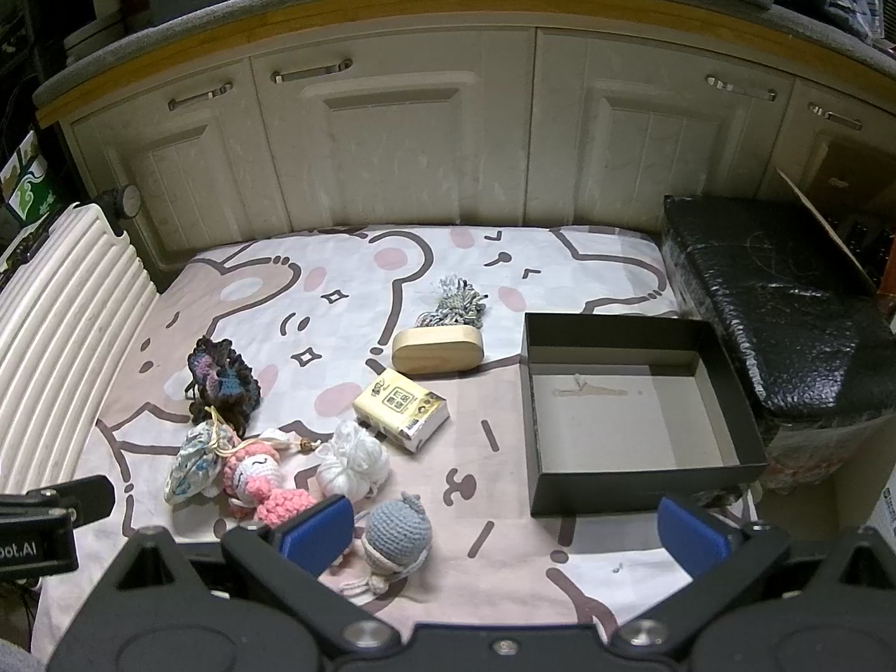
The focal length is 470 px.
Next: overall length of the tan oval box at (434, 349).

approximately 90 mm

From this photo, how wide is the tan oval box at (434, 349)?

approximately 48 mm

What is the direct line distance between the tan oval box at (434, 349) and the black box at (634, 406)?

approximately 207 mm

Is the tan oval box at (434, 349) nearer the camera than the pink crochet doll, or is it the reverse?

the pink crochet doll

Where along the depth axis is the black box at (634, 406), counting from the camera?

approximately 460 mm

